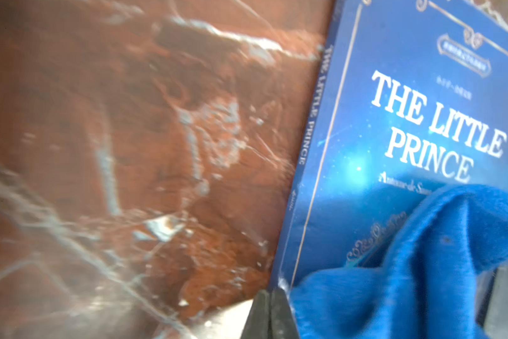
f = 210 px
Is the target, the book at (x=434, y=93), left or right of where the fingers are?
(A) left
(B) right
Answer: B
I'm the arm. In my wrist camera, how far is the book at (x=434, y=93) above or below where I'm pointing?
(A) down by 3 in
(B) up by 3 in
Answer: B
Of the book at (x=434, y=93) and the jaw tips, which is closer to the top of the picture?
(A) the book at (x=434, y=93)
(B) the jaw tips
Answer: A
